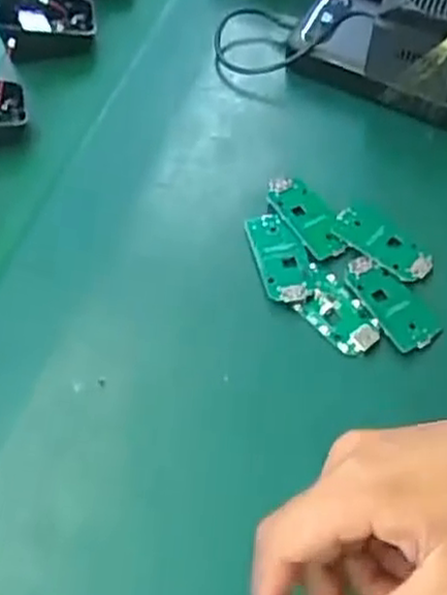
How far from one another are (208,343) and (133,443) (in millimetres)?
66

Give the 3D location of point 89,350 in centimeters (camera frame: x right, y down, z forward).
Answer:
(-7.4, 2.9, 41.5)

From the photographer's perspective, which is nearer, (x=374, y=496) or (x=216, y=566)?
(x=374, y=496)

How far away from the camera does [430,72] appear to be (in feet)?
1.500

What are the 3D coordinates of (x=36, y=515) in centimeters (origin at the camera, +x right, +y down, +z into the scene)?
(-9.3, 10.9, 38.2)

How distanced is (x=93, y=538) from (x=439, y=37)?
34.7cm

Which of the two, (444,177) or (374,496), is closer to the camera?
(374,496)

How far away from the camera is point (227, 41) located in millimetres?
548

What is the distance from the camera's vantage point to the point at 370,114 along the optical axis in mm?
505

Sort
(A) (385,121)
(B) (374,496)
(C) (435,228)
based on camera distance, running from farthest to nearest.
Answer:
1. (A) (385,121)
2. (C) (435,228)
3. (B) (374,496)

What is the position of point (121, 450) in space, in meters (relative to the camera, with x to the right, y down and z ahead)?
(-0.053, 0.081, 0.398)

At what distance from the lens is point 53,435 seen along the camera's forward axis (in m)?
0.392

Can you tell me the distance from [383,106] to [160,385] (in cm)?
25.3

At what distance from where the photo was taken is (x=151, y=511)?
0.397 metres

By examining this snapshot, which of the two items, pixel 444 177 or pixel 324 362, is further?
pixel 444 177

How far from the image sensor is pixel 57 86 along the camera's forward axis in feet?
1.738

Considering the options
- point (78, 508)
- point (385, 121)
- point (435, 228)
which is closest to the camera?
point (78, 508)

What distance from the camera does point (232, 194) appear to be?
0.470m

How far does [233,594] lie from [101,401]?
12.3 cm

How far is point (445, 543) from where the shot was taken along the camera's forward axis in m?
0.260

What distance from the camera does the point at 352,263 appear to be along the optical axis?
17.13 inches

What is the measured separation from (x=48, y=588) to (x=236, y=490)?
0.345 ft

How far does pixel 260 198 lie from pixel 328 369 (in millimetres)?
122
